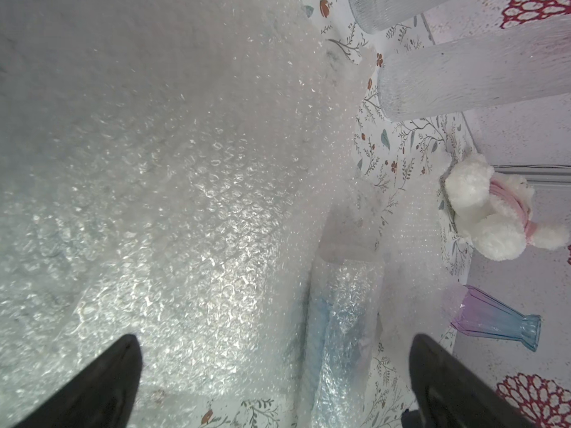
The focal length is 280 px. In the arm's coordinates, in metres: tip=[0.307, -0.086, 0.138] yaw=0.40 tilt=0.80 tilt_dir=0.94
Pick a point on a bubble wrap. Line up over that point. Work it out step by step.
Bubble wrap: pixel (128, 124)
Where the gripper would land: (156, 257)
Error right in the image ≈ -0.013 m
Error up in the image ≈ 0.083 m
Image right, in the arm's axes = (cos(yaw), sin(yaw)) = (cos(0.40), sin(0.40)) = (0.921, 0.389)
Image up, in the arm's axes = (-sin(yaw), cos(yaw)) = (-0.389, 0.921)
Move = error right * image right + error up * image up = -0.013 * (0.921, 0.389) + 0.083 * (-0.389, 0.921) = (-0.044, 0.071) m
Target = tip + move = (0.307, -0.086) + (-0.044, 0.071) = (0.263, -0.015) m
Length of the move = sqrt((-0.044)^2 + 0.071^2) = 0.084 m
Lined up to begin with (within 0.02 m)? 0.084 >= 0.02, so no
